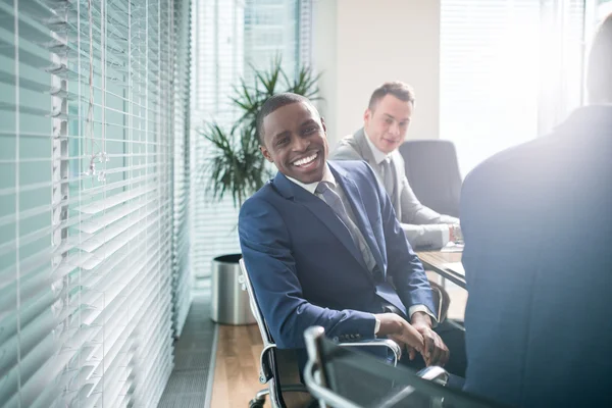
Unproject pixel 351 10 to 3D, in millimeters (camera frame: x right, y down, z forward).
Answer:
(332, -1413, 4090)

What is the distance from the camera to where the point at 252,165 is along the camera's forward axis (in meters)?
3.92

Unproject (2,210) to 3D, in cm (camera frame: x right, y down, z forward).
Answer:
(-91, 2, 168)

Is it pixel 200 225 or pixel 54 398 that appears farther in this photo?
pixel 200 225

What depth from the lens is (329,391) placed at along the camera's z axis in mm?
831

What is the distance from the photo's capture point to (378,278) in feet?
5.83

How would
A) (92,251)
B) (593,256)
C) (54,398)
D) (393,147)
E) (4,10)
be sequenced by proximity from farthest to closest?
(393,147), (92,251), (54,398), (4,10), (593,256)

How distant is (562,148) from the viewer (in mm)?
754

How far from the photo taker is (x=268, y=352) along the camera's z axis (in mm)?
1564

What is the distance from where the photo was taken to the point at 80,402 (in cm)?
142

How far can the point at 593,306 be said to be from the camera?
774mm

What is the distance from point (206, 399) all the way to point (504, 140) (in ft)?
10.4

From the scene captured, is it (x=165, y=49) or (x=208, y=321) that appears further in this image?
(x=208, y=321)

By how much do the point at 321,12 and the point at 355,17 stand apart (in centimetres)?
36

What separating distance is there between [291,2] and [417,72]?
1.21m

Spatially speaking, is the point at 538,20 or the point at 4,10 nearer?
the point at 4,10

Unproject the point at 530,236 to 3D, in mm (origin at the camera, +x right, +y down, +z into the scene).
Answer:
(316, 45, 786)

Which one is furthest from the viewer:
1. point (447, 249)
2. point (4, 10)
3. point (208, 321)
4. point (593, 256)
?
point (208, 321)

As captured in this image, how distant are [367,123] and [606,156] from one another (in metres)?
2.24

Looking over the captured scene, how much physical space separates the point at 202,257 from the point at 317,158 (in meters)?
3.02

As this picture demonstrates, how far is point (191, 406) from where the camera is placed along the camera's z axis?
100 inches

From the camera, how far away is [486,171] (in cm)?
81

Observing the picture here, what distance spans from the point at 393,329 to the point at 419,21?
10.3 feet
